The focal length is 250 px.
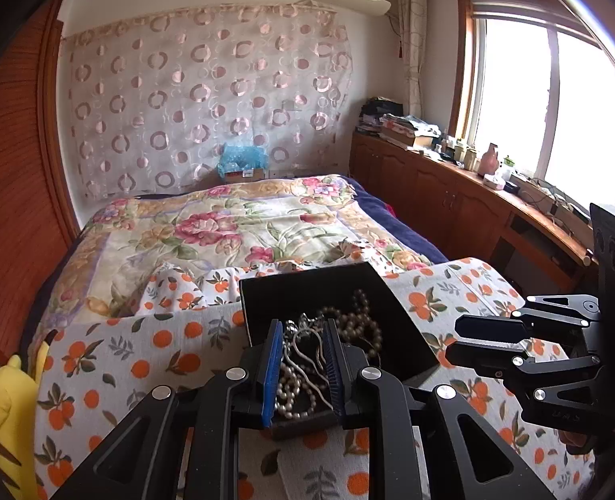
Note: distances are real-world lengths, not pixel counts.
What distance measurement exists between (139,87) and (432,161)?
2065 millimetres

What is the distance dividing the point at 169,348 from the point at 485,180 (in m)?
1.489

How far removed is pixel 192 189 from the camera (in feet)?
5.801

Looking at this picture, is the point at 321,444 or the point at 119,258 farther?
the point at 119,258

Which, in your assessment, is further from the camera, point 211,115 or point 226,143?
point 226,143

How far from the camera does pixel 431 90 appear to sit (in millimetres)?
1532

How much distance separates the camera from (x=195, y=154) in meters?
1.651

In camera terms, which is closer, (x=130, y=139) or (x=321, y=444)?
(x=321, y=444)

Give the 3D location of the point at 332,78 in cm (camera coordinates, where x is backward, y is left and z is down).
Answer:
(-165.2, -20.8, -140.6)

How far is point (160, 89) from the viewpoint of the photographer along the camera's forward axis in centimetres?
124.4

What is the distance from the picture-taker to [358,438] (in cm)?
14.9

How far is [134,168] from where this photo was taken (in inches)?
58.04

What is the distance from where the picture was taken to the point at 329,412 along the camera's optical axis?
11.9 centimetres

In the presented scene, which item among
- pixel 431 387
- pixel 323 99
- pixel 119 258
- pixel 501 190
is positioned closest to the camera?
pixel 431 387

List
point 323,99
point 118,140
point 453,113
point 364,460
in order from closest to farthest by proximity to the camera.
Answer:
point 364,460 → point 118,140 → point 453,113 → point 323,99

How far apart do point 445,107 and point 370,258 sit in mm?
1692

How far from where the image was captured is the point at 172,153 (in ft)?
5.105

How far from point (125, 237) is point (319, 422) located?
3.406ft

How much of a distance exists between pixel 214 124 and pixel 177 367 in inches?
73.05

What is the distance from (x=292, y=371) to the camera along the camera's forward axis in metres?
0.187

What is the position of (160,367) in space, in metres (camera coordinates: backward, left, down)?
(-0.179, 0.136, 0.106)

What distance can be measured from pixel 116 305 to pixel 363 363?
72.8 centimetres

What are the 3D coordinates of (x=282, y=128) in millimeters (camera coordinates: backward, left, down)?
(-1794, 198, -973)
